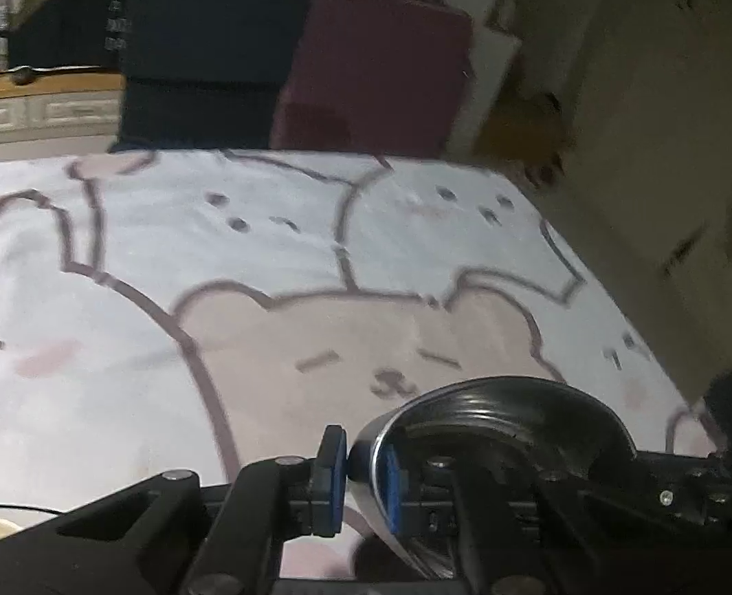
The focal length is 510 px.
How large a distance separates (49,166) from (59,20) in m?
1.594

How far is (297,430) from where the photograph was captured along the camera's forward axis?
1.078 feet

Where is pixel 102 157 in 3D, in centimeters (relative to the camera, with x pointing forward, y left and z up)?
(48.0, 27.7, 15.1)

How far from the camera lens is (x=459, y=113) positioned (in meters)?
2.383

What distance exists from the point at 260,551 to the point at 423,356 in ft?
1.137

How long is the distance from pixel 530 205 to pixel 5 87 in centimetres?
193.0

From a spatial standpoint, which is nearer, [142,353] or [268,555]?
[268,555]

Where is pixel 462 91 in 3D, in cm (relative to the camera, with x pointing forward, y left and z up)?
(213.3, -42.5, 91.5)

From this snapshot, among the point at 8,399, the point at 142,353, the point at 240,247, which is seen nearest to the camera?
the point at 8,399

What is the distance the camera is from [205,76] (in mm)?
1019

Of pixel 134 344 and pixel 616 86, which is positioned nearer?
pixel 134 344

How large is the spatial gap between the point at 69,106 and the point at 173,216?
1.698 metres

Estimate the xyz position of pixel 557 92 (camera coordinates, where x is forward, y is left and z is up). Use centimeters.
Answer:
(284.3, -117.6, 127.2)

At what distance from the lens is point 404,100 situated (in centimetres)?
199.5

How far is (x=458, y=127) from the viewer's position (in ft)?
8.014

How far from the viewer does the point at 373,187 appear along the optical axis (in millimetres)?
571

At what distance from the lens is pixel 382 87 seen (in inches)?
74.87

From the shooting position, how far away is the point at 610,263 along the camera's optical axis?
7.368 ft

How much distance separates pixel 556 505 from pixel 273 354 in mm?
304

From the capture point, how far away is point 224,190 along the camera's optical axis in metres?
0.492

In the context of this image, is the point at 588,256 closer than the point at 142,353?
No

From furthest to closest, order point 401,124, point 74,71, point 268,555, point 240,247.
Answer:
point 401,124 > point 74,71 > point 240,247 > point 268,555

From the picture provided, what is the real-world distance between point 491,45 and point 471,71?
164 millimetres
